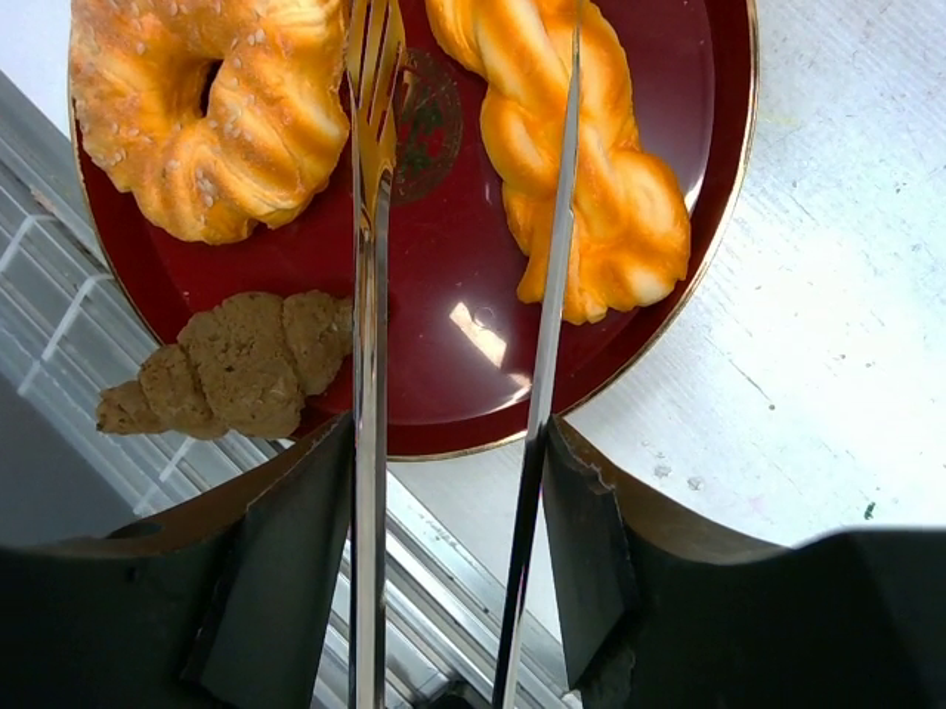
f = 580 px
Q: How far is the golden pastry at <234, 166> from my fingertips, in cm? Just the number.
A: 16.0
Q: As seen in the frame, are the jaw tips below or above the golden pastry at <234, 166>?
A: below
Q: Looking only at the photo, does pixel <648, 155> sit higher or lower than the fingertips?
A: higher
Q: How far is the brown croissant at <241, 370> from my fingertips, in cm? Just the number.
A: 12.5
